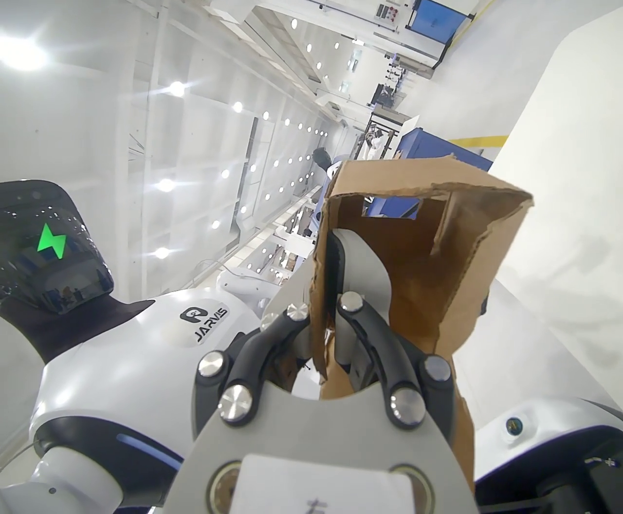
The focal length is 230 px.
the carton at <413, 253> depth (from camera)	0.18 m
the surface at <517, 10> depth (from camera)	2.57 m
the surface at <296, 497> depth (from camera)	0.04 m
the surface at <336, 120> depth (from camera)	7.12 m
